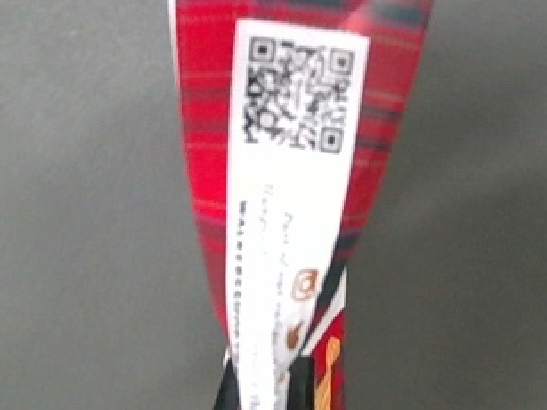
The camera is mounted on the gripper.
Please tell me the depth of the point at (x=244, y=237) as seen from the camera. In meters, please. Roughly 0.106 m from the viewpoint.
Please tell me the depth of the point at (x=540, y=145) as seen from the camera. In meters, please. Roughly 0.253 m from the viewpoint.
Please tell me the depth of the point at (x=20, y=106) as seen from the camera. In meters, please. Roughly 0.259 m from the viewpoint.
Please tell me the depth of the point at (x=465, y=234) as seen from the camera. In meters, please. Roughly 0.263 m from the viewpoint.
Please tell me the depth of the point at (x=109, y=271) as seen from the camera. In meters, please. Roughly 0.274 m from the viewpoint.
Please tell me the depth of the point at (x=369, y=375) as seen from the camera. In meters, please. Roughly 0.278 m from the viewpoint.
